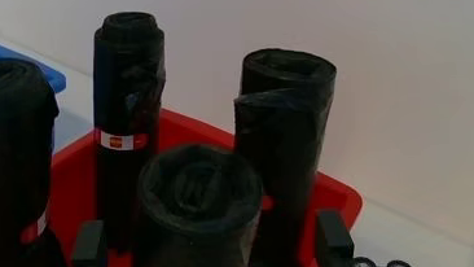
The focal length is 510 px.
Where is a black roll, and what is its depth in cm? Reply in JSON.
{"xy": [198, 193], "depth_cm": 16.5}
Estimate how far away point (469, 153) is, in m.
0.368
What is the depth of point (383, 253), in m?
0.373
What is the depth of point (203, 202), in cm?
16.2
